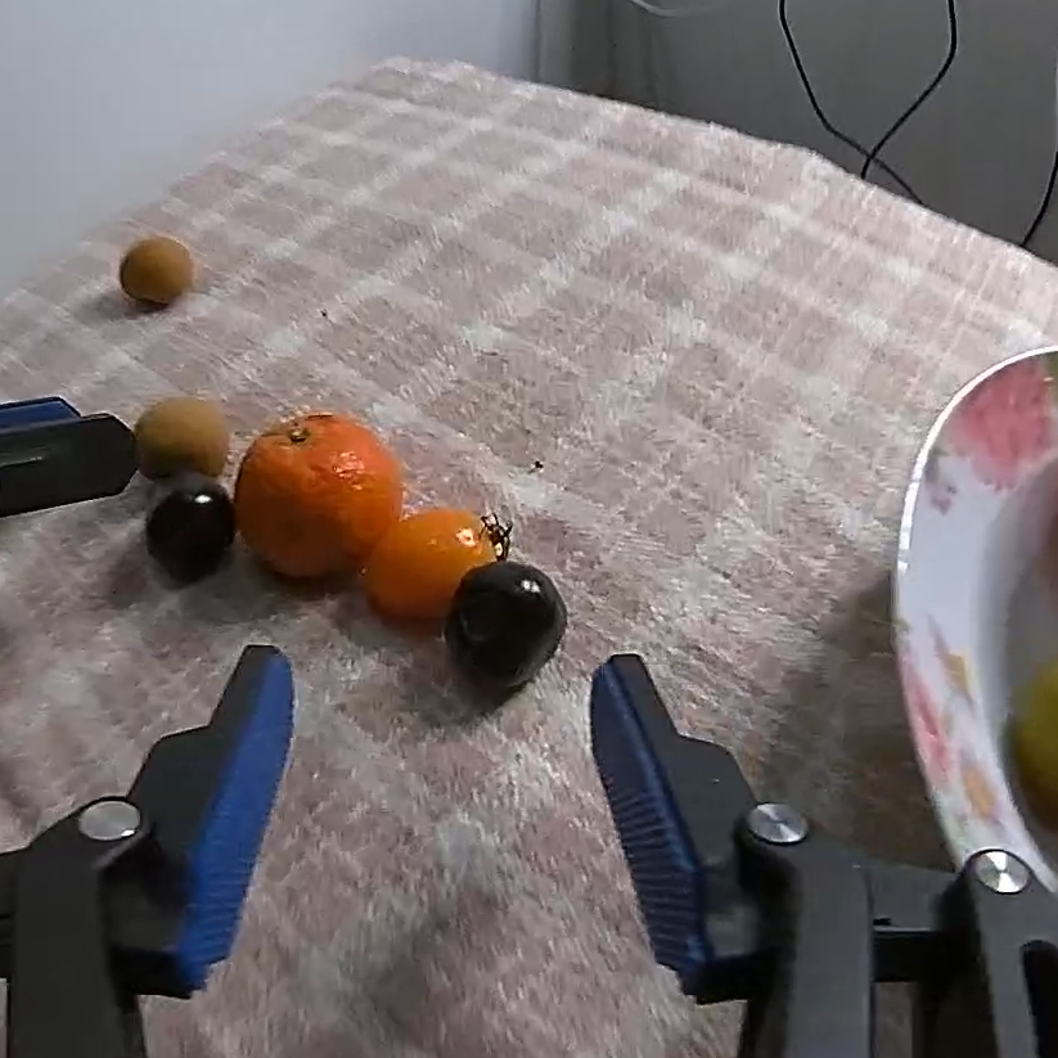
### Which direction, right or left, would a robot push the flowered bowl near (963, 482) to get it to the mandarin?
Left.

### if the fingers only open to 2.6 centimeters, is the mandarin narrow enough for them? (yes/no)
No.

### The dark plum stays put; if you carried the mandarin there, would you move it right or left across the image?
Right.

### the move from the mandarin near (316, 491) to the smaller orange fruit near (430, 566) in camera left/right, up/down, forward/back?
2.5 centimeters right / 1.6 centimeters down / 0.4 centimeters back.

### Is the dark plum too wide to fit in the gripper, which opens to 5 centimeters? (yes/no)
No.

